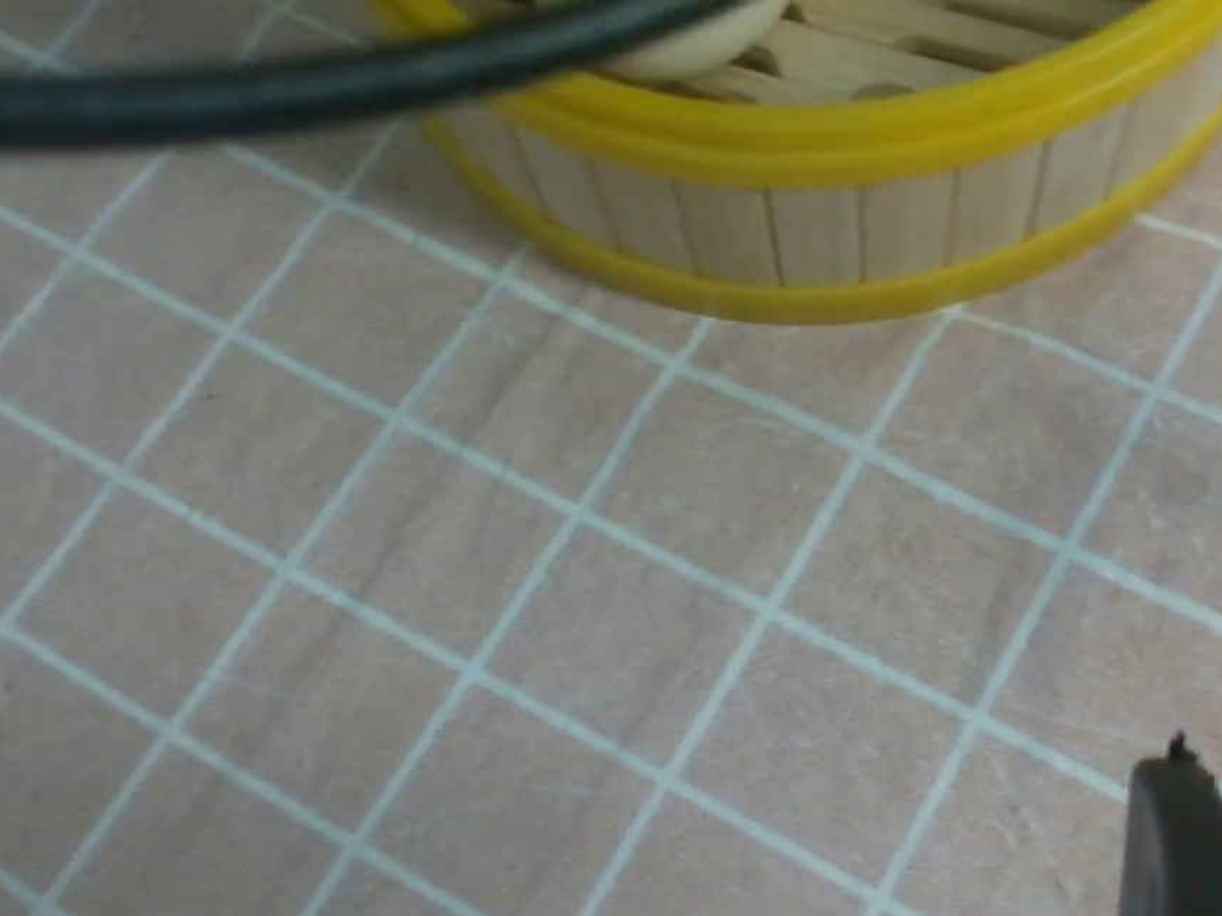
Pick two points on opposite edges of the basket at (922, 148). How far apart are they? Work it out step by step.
True span ≈ 16.6 cm
Edges: (453, 161), (1193, 161)
Apparent span = 1193 − 453 = 740 px
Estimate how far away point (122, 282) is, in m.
0.312
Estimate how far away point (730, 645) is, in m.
0.268
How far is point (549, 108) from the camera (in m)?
0.243
